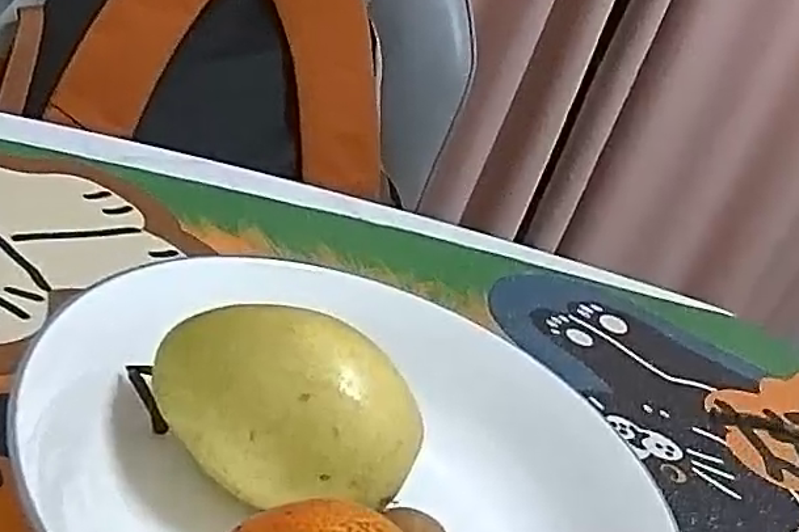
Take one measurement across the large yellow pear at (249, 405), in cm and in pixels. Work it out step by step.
Actual span ≈ 7.2 cm
Opposite edges: (160, 407), (416, 404)
Apparent span = √((416 - 160)² + (407 - 404)²) = 256 px
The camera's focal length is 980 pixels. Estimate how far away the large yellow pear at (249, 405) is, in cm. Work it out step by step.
Distance from the camera = focal length · actual span / apparent span = 980 · 7.2 / 256 = 27.6 cm
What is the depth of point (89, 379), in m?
0.284
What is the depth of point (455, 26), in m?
0.797
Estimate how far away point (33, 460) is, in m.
0.235
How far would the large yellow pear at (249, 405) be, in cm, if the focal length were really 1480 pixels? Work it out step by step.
Distance from the camera = focal length · actual span / apparent span = 1480 · 7.2 / 256 = 41.6 cm
